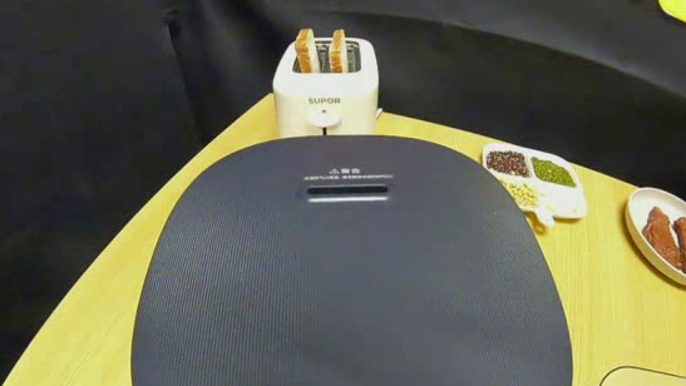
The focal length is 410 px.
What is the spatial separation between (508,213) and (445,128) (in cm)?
46.1

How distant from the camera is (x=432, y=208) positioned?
0.649ft

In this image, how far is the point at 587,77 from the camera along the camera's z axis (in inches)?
22.26

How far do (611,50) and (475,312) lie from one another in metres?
0.636

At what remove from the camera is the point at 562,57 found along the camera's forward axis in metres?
0.563

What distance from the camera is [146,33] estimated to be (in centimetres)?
67.9

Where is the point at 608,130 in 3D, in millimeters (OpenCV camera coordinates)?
(471, -153, 607)

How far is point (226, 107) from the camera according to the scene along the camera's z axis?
2.728 feet

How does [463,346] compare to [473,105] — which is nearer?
[463,346]

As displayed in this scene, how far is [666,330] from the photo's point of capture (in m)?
0.313

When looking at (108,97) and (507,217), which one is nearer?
(507,217)

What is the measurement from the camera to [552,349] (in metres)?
0.136

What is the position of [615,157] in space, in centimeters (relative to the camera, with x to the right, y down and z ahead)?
(50.4, -10.3, 63.1)

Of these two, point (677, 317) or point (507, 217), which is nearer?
point (507, 217)

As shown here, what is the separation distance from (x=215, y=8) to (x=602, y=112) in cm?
74.8

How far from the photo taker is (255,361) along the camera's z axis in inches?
5.43

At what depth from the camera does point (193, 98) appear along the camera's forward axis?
0.836 m

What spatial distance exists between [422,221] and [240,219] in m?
0.089

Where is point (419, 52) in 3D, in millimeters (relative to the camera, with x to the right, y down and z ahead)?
(124, -278, 641)

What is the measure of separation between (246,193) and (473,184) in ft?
0.400

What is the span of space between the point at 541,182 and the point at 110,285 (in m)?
0.546

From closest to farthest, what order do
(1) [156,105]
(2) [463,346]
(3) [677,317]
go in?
(2) [463,346] < (3) [677,317] < (1) [156,105]

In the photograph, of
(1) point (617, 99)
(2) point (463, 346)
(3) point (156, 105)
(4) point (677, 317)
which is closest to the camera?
(2) point (463, 346)
